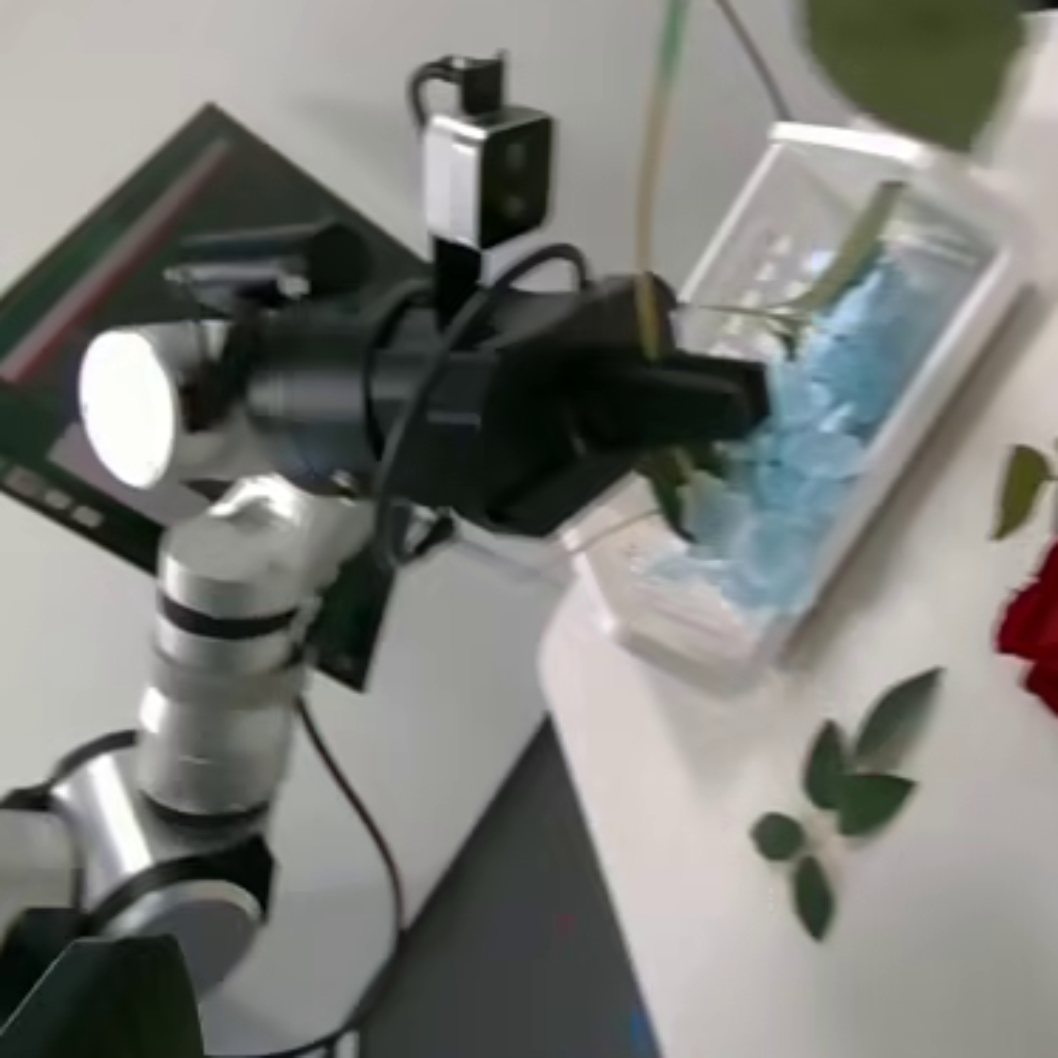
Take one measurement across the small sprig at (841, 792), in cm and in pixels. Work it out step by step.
Actual size ≈ 13.4 cm
Edges: (790, 878), (912, 677)
Size in the image = √((912 − 790)² + (878 − 677)²) = 235 px
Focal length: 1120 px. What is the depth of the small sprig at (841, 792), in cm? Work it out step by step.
Distance = focal length × actual size / size in the image = 1120 × 13.4 / 235 = 63.9 cm
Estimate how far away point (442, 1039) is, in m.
2.62
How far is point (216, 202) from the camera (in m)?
1.47
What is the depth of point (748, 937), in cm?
64.6
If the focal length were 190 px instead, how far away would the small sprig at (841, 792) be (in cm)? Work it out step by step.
Distance = focal length × actual size / size in the image = 190 × 13.4 / 235 = 10.8 cm
